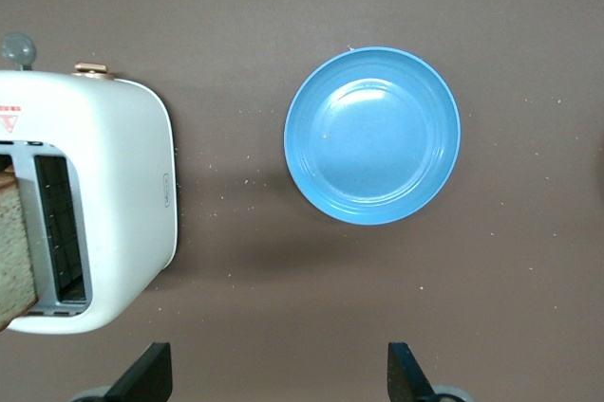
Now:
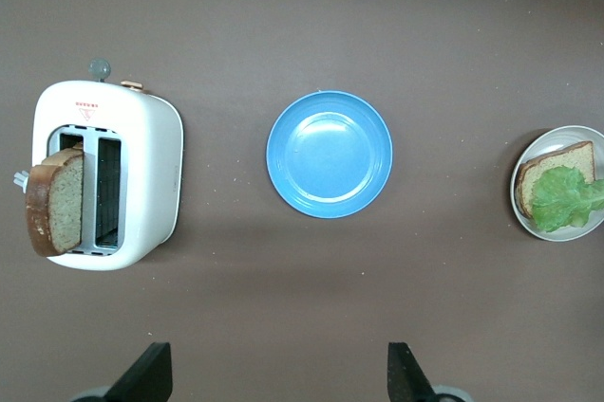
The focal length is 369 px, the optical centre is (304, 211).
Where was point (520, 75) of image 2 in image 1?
out of view
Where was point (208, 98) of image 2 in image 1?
[200, 75]
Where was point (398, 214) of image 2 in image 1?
[467, 210]
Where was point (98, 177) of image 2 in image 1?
[44, 211]
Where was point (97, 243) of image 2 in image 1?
[61, 297]
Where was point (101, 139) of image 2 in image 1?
[38, 157]
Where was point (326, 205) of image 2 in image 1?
[369, 206]
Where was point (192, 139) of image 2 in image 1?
[185, 133]
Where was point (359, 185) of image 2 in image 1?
[414, 175]
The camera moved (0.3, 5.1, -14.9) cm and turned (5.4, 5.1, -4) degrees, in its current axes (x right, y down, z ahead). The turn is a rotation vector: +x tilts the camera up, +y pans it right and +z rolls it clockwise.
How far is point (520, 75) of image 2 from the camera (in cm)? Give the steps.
Same point in image 1: out of view, so can't triangulate
Depth by eye ≈ 60.2 cm
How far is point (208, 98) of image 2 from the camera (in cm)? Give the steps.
Same point in image 1: (200, 75)
Lens distortion: small
With the camera's turn undone = (200, 75) rotated by (-5.4, -5.1, 4) degrees = (176, 102)
Disparity in x = 176 - 208 = -32 px
Pixels from centre = 176 - 304 = -128 px
Depth = (focal length · move right - pixels from centre · move ahead) / disparity = (369 · 0.3 - (-128) · (-14.9)) / (-32) = (110.7 - 1907.2) / (-32) = -1796.5 / (-32) = 56.1 cm
